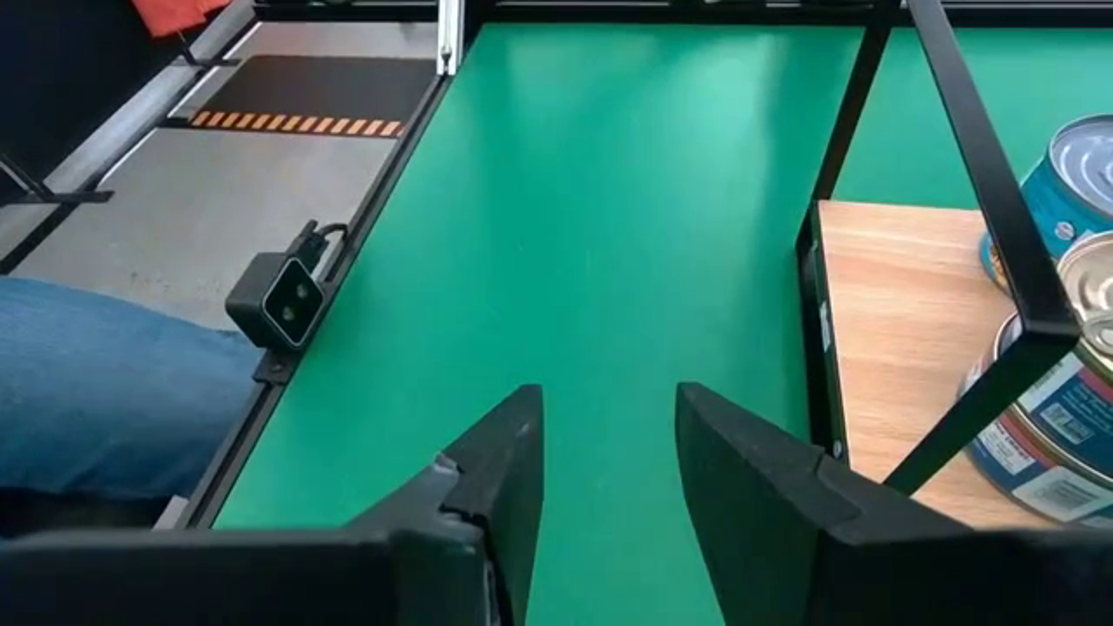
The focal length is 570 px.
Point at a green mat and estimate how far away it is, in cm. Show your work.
Position in the image: (644, 226)
Endpoints: (378, 226), (800, 361)
Size in the image = sqrt((800 - 378)^2 + (361 - 226)^2) = 443 px
True size: about 32.0 cm
Depth = focal length * true size / size in the image = 570 * 32.0 / 443 = 41.2 cm
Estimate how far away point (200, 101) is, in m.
2.166
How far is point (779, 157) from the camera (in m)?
0.450
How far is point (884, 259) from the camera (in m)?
0.308
